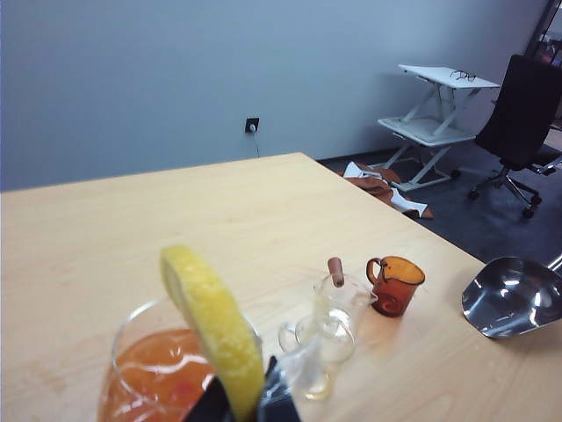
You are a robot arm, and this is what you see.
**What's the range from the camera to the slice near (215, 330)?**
Estimated at 83 millimetres.

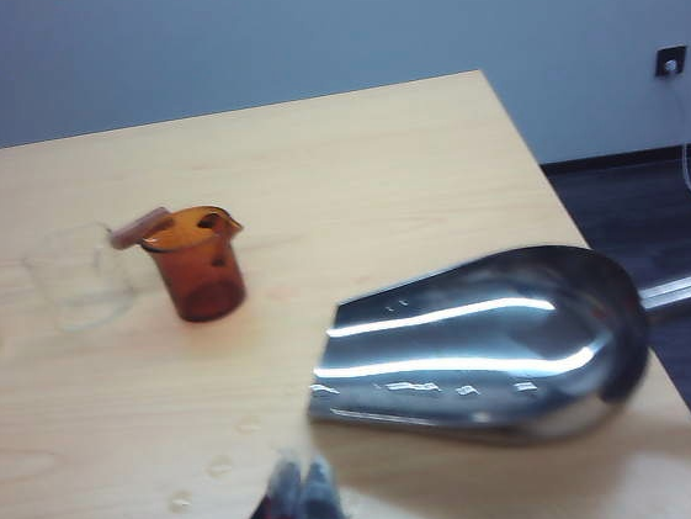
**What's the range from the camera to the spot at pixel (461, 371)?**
Estimated at 286 millimetres.

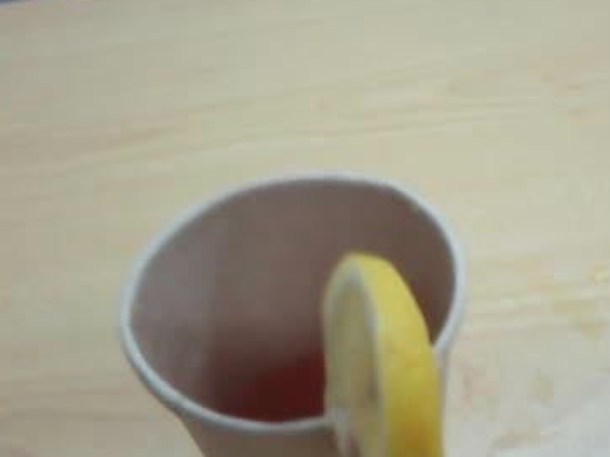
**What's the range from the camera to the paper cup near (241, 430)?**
Estimated at 137 millimetres.

